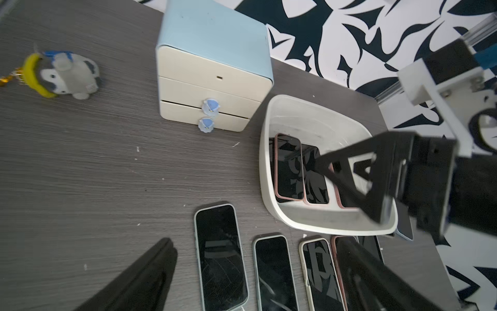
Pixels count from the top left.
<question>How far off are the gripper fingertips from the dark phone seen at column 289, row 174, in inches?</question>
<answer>12.4 in</answer>
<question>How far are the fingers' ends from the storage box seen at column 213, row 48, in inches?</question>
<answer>9.8 in</answer>
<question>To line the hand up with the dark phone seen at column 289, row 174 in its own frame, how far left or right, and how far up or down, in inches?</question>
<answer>right by 3.3 in, down by 5.4 in</answer>
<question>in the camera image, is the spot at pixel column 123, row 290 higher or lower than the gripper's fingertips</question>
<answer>lower</answer>
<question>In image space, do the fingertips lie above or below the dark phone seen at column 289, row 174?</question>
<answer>below</answer>
